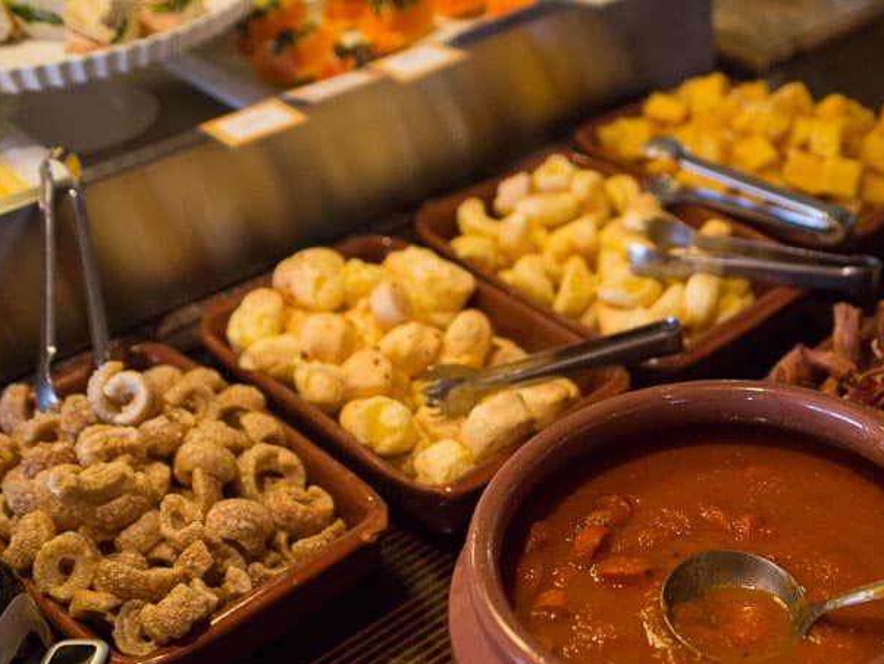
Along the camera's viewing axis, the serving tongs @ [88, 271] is 36 inches out.
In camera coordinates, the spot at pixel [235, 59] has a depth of 47 inches.
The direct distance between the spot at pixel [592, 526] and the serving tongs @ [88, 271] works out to 16 inches.
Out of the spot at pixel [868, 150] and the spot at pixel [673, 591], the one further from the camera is the spot at pixel [868, 150].
